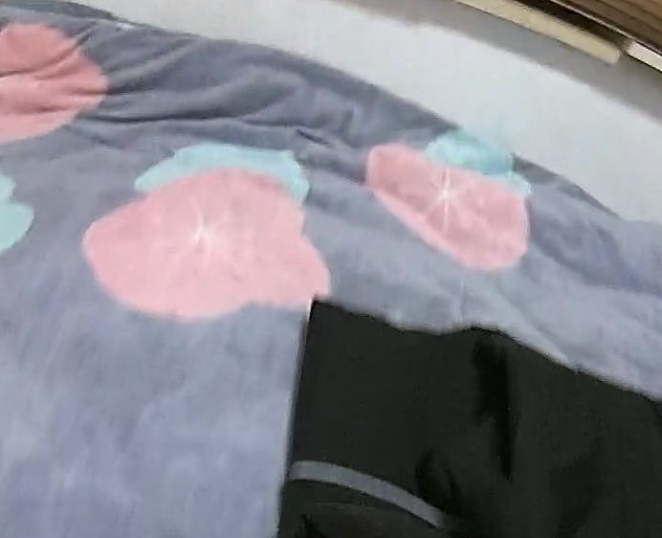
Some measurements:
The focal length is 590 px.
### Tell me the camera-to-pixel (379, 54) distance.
In this image, the depth of pixel (379, 54) is roughly 75.7cm.

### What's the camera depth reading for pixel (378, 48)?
Pixel (378, 48) lies at roughly 75.3cm from the camera.

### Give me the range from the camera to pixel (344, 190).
Pixel (344, 190) has a depth from the camera of 67.0cm.

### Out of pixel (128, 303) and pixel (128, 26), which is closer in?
Of pixel (128, 26) and pixel (128, 303), the one nearer the lens is pixel (128, 303).

